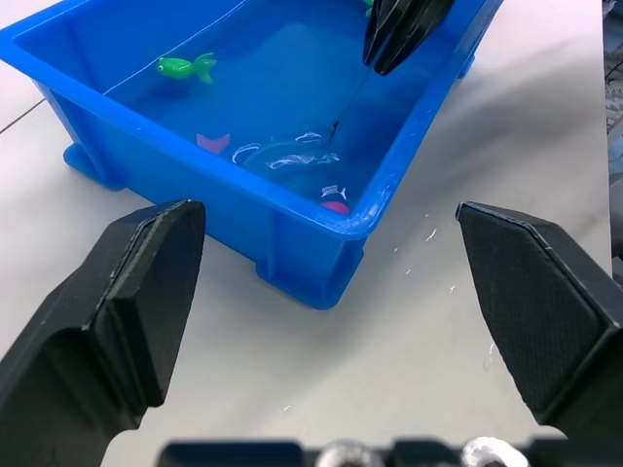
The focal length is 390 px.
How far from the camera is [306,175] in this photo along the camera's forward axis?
9.34 inches

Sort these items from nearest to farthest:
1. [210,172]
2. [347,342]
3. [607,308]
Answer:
[607,308] < [210,172] < [347,342]

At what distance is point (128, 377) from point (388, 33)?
20.0cm

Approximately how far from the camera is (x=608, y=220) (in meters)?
0.269

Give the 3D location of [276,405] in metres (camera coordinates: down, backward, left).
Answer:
(0.084, -0.183, 0.016)

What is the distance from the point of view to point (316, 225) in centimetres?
14.2

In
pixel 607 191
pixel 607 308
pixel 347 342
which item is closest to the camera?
pixel 607 308

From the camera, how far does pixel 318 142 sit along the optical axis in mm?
253

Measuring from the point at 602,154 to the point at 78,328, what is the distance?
1.270 ft

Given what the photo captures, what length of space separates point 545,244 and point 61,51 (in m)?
0.237

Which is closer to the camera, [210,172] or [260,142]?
[210,172]

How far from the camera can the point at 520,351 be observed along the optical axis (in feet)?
0.239

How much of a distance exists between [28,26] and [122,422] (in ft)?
0.671

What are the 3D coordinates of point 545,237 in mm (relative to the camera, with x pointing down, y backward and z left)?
(1, -70, -44)

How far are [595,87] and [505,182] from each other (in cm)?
19.0

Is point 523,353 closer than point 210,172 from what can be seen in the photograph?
Yes

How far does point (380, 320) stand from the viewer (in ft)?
0.692

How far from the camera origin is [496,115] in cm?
32.9

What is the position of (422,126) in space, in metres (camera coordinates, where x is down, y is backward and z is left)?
(-0.048, -0.176, -0.052)

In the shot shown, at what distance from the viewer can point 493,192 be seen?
0.277m

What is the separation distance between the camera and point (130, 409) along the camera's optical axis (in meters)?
0.064

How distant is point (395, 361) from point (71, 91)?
19.9 cm
